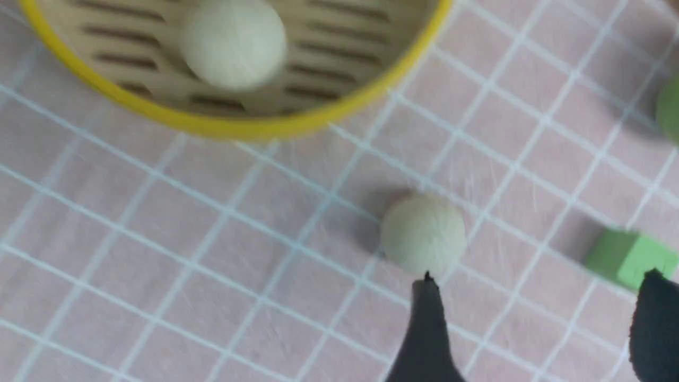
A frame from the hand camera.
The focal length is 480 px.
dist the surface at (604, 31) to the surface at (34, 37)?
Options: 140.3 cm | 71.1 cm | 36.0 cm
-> 36.0 cm
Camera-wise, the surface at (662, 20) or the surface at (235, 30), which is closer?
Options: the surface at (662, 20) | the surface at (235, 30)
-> the surface at (235, 30)
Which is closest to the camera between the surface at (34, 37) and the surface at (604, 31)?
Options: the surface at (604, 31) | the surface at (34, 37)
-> the surface at (34, 37)
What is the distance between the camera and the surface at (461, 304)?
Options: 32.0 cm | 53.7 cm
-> 32.0 cm
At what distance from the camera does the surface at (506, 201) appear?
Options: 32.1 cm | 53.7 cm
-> 32.1 cm
